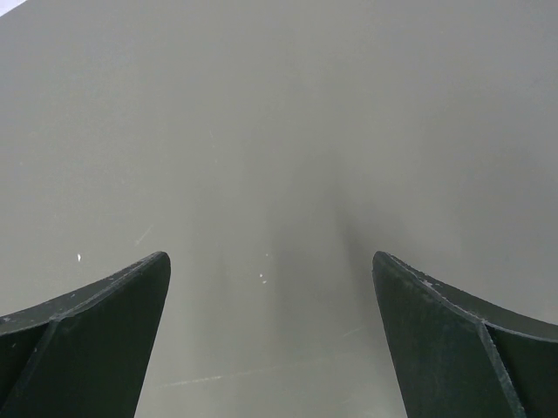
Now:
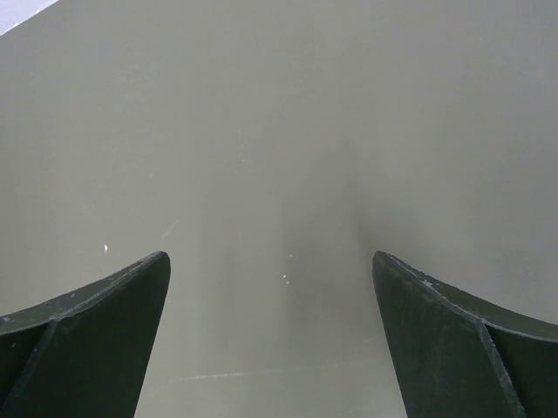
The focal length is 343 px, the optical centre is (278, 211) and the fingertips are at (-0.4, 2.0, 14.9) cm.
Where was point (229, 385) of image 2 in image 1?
[219, 387]
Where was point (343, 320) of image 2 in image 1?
[328, 316]
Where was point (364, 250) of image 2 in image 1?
[347, 248]
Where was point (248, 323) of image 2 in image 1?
[234, 325]
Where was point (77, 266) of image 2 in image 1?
[48, 278]
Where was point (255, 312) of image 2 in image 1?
[241, 313]
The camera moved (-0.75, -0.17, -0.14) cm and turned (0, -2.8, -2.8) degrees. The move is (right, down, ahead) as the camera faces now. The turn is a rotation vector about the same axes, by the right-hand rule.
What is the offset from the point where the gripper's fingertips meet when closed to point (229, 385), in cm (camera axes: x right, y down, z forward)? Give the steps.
Match in image 1: (219, 387)
Lens distortion: small
Without the rotation = (219, 387) rotated by (0, 2.8, 2.8) degrees = (228, 383)
Shift in y = 383 - 385 = -2 px, too small to triangulate
Depth by eye ≈ 23.3 cm
Right of the camera = (x - centre x) × depth / focal length = (229 - 278) × 23.3 / 343 = -3.3 cm
Down from the camera = (y - centre y) × depth / focal length = (385 - 211) × 23.3 / 343 = 11.8 cm
Offset = (right, down, depth) - fingertips = (-3.3, 11.8, 23.3) - (-0.4, 2.0, 14.9) = (-2.9, 9.8, 8.4) cm
Would closing now pinch that exact spot? no
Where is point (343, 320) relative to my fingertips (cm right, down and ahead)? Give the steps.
Match in image 1: (328, 316)
Lens distortion: small
Without the rotation = (328, 316) rotated by (0, 2.8, 2.8) degrees = (340, 320)
Shift in x = 340 - 343 = -3 px, too small to triangulate
Depth by eye ≈ 21.7 cm
Right of the camera = (x - centre x) × depth / focal length = (343 - 278) × 21.7 / 343 = 4.1 cm
Down from the camera = (y - centre y) × depth / focal length = (320 - 211) × 21.7 / 343 = 6.9 cm
Offset = (right, down, depth) - fingertips = (4.1, 6.9, 21.7) - (-0.4, 2.0, 14.9) = (4.5, 4.9, 6.8) cm
Would closing now pinch that exact spot? no
